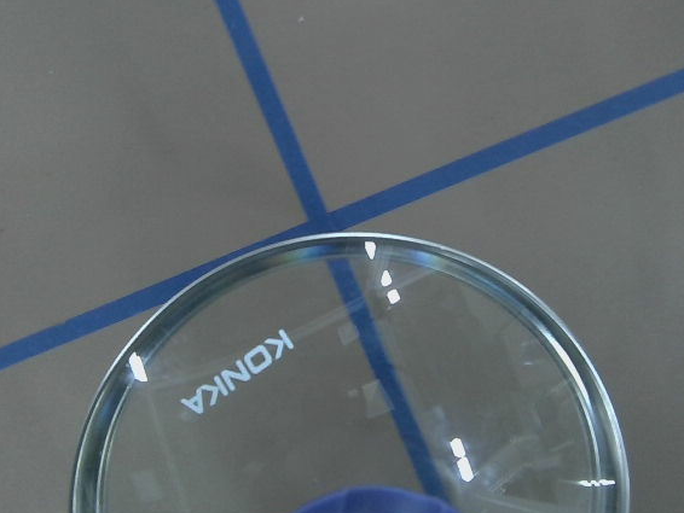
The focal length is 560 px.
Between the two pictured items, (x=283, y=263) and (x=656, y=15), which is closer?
(x=283, y=263)

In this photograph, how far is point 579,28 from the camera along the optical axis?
0.261m

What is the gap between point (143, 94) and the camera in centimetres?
26.1

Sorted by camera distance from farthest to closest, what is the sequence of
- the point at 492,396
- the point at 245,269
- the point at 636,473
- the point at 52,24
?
the point at 636,473
the point at 52,24
the point at 492,396
the point at 245,269

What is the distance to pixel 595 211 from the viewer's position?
271 millimetres

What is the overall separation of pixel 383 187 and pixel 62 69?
0.161m

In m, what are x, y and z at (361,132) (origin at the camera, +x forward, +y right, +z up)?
(0.265, 0.009, 0.059)

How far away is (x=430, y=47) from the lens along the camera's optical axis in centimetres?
26.1

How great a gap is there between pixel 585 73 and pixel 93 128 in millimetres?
232

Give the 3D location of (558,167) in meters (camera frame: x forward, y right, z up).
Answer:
(0.268, 0.103, 0.042)

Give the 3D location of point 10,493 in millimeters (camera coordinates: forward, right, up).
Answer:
(285, -171, -122)

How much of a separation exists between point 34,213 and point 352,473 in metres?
0.193

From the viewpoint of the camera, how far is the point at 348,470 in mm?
247

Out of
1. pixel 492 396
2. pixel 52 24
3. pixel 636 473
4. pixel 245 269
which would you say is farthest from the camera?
pixel 636 473

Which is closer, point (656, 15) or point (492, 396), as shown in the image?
point (492, 396)

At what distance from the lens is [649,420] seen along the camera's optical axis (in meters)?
0.284

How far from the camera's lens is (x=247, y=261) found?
0.669 feet

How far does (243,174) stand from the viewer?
0.872 feet

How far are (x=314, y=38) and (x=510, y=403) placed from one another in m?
0.183

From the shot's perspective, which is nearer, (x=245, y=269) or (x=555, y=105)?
(x=245, y=269)

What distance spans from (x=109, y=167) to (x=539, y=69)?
0.208 meters

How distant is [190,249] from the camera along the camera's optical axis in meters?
0.270

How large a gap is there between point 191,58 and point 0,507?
248 mm
